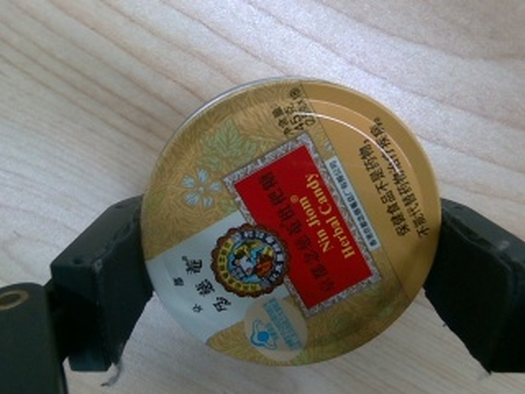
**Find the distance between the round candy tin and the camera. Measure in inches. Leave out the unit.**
2.9

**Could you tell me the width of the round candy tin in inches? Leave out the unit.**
2.5

